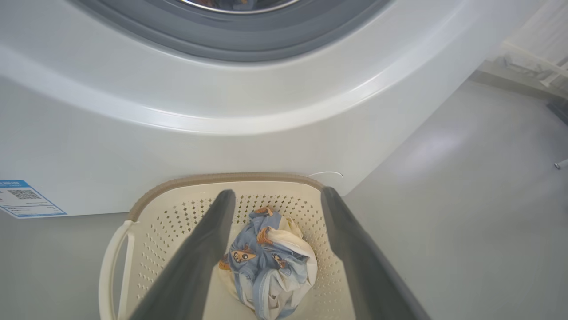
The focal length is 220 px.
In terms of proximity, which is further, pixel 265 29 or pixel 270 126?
pixel 270 126

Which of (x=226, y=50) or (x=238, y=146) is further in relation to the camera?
(x=238, y=146)

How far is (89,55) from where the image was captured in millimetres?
158

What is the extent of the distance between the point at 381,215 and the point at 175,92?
0.479 metres

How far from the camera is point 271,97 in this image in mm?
232

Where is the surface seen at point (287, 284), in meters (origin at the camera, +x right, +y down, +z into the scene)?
(0.007, 0.174, 0.291)

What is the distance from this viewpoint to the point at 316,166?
0.343m

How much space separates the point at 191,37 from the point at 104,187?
0.742ft

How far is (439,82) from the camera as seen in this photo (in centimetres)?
23.9

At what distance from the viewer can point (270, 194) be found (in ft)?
1.137

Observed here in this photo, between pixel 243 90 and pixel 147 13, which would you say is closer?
pixel 147 13

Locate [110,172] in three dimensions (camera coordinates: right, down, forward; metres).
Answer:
(-0.198, 0.020, 0.246)

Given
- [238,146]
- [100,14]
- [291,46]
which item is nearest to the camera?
[100,14]

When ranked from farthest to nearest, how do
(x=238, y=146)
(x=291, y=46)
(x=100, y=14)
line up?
(x=238, y=146), (x=291, y=46), (x=100, y=14)

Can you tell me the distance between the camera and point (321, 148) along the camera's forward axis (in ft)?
0.991

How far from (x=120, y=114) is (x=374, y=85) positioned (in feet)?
0.829

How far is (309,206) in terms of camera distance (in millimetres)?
354

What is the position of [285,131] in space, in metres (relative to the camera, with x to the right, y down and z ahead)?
(0.003, -0.028, 0.255)

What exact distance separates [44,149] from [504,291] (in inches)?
33.23

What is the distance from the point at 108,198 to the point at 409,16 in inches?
16.11

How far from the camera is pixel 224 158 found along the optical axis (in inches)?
10.83

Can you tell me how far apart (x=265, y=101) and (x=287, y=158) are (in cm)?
9.9

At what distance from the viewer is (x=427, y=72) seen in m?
0.225
